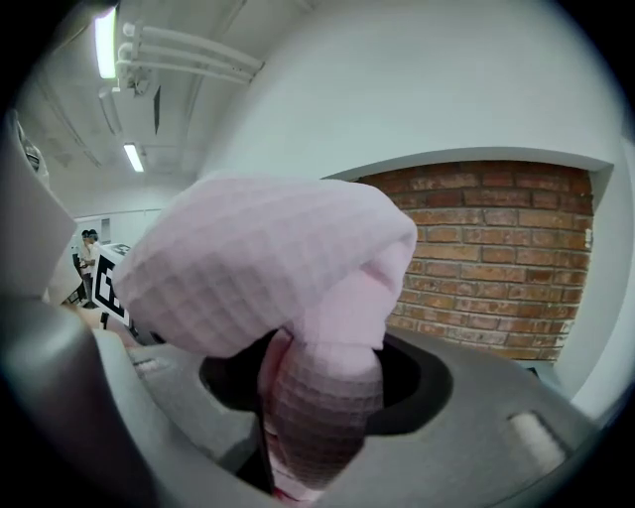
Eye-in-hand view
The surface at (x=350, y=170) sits 47 cm from the camera.
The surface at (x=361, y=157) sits 43 cm from the camera.
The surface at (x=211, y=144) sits 187 cm from the camera.
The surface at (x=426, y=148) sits 30 cm from the camera.
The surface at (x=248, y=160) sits 94 cm from the camera.
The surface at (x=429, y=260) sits 45 cm from the camera.
